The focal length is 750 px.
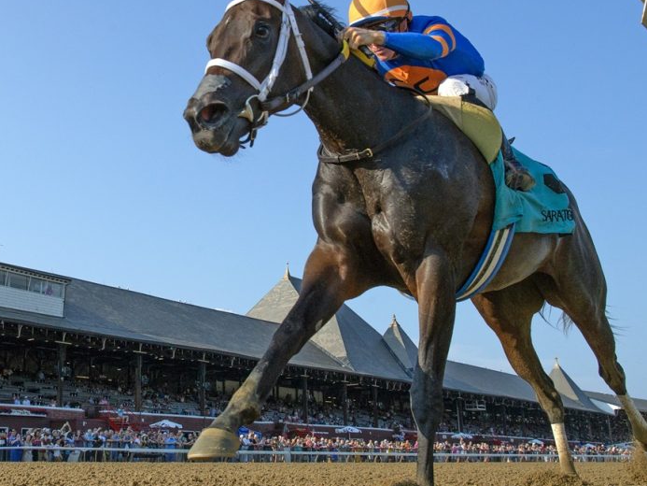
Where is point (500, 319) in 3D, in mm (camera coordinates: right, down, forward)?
(1474, 630, 6262)

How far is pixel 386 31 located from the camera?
4.76 meters

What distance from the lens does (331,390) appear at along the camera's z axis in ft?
132

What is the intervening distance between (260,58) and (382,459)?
20.3 meters

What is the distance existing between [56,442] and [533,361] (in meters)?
13.5

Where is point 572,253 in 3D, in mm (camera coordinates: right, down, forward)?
(1915, 81, 5776)

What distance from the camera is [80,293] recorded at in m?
30.8

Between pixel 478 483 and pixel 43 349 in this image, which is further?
pixel 43 349

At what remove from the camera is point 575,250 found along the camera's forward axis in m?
5.80

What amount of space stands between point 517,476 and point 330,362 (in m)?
31.6

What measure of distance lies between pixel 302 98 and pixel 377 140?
0.48 m

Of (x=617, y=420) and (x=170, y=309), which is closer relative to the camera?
(x=170, y=309)

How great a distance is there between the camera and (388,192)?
4.05 metres

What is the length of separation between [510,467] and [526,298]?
7533mm

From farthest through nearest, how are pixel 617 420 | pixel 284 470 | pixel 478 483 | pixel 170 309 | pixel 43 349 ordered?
1. pixel 617 420
2. pixel 170 309
3. pixel 43 349
4. pixel 284 470
5. pixel 478 483

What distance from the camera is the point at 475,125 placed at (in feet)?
15.2

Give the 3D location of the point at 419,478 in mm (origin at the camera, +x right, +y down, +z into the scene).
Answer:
(482, 1179, 3798)

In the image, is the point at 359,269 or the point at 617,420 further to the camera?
the point at 617,420

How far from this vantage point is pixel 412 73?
15.8 ft

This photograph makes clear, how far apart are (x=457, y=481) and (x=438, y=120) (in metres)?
3.03

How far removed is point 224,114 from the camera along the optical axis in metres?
3.48

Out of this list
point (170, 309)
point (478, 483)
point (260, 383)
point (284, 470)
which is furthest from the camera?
point (170, 309)

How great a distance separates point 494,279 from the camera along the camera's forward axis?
513cm
